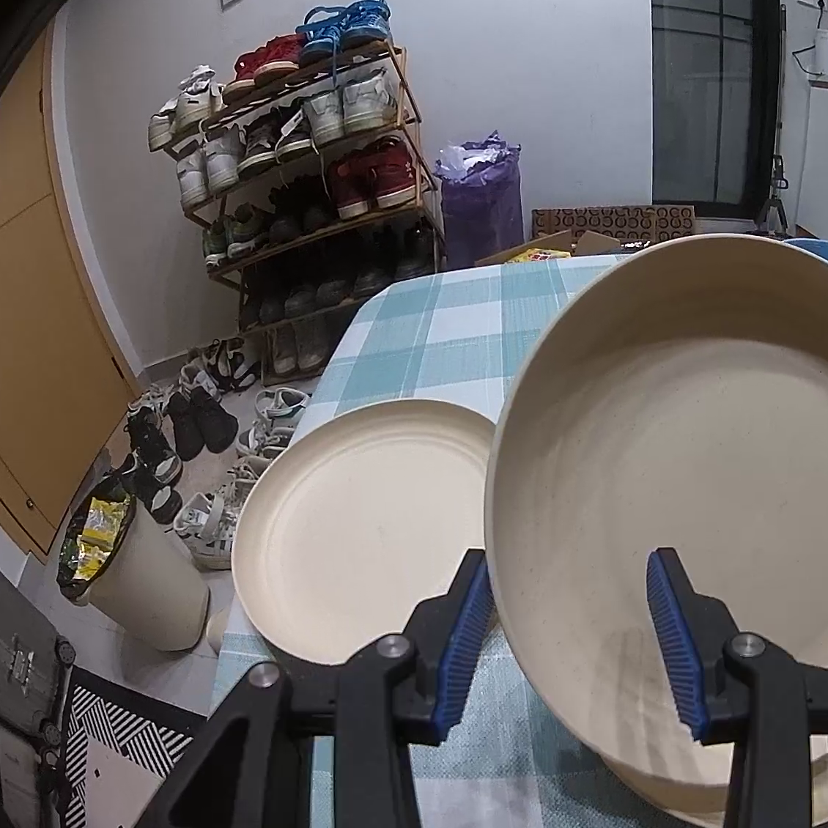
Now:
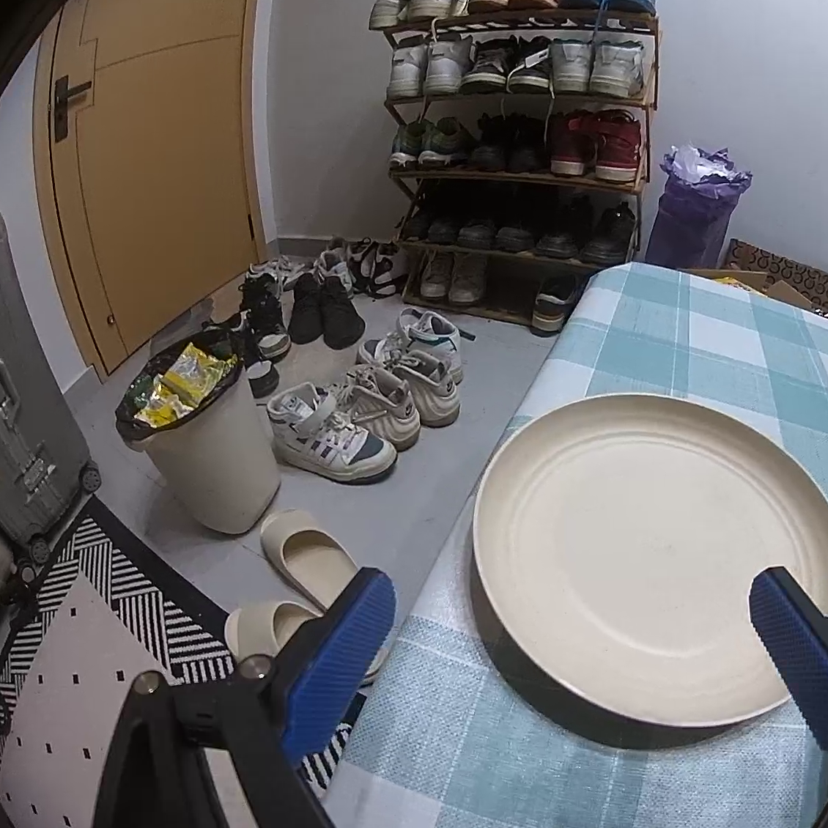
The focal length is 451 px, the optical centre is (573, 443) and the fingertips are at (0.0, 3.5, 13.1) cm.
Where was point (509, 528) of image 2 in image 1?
[260, 560]
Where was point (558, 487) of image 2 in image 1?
[298, 511]
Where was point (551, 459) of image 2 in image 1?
[291, 491]
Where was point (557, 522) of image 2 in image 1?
[298, 538]
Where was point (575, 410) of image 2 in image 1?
[303, 447]
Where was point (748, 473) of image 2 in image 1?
[452, 440]
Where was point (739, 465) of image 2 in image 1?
[443, 436]
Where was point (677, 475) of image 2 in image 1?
[390, 466]
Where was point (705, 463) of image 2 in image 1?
[414, 447]
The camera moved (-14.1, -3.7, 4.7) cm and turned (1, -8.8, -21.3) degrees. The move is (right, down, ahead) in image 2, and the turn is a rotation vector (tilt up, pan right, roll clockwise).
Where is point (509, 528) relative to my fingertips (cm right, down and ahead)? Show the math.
Same point in image 1: (260, 560)
Lens distortion: too large to triangulate
Depth by eye ≈ 21.6 cm
Right of the camera = (x - centre x) · depth / focal length = (509 - 573) · 21.6 / 451 = -3.1 cm
Down from the camera = (y - centre y) · depth / focal length = (528 - 443) · 21.6 / 451 = 4.1 cm
From the fingertips = (right, down, depth) - fingertips = (-3.1, 4.1, 21.6) - (0.0, 3.5, 13.1) = (-3.1, 0.6, 8.5) cm
Would the fingertips close on that exact spot? no
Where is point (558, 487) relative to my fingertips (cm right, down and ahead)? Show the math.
Same point in image 1: (298, 511)
Lens distortion: too large to triangulate
Depth by eye ≈ 24.2 cm
Right of the camera = (x - centre x) · depth / focal length = (558 - 573) · 24.2 / 451 = -0.8 cm
Down from the camera = (y - centre y) · depth / focal length = (487 - 443) · 24.2 / 451 = 2.4 cm
From the fingertips = (right, down, depth) - fingertips = (-0.8, 2.4, 24.2) - (0.0, 3.5, 13.1) = (-0.8, -1.1, 11.1) cm
Would the fingertips close on that exact spot? no
